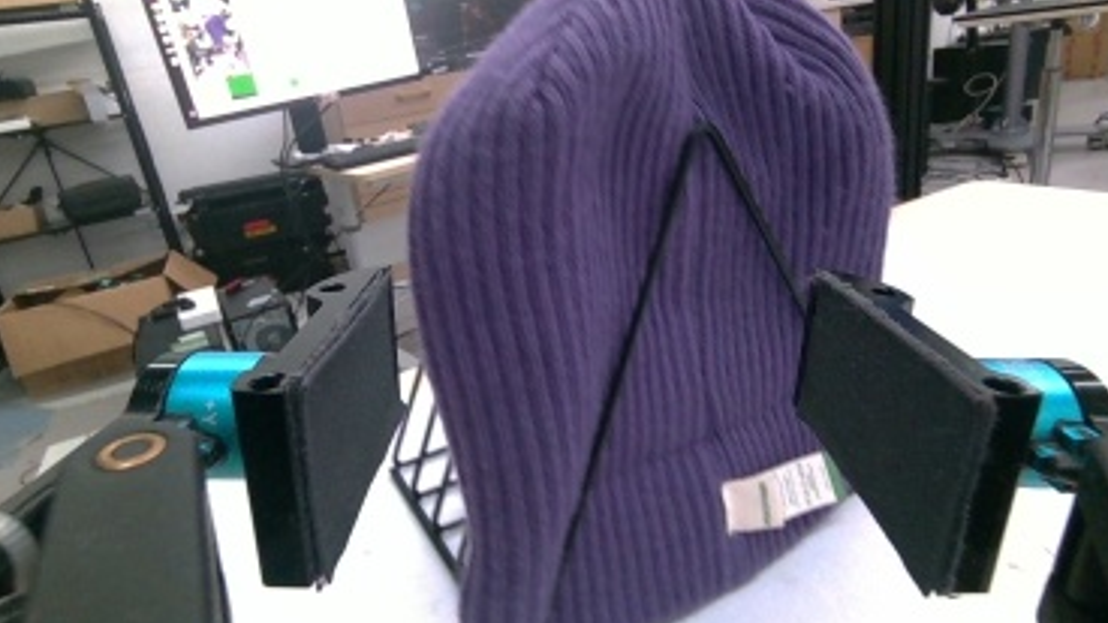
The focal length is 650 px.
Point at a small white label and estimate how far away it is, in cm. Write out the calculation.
Pixel: (790, 489)
Opposite edges: (773, 467), (790, 518)
Apparent span = sqrt((790 - 773)^2 + (518 - 467)^2) = 54 px
True span ≈ 2.1 cm
Depth = focal length * true span / apparent span = 650 * 2.1 / 54 = 25.3 cm
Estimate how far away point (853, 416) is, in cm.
9.1
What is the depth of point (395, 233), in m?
1.880
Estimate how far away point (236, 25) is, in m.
1.497
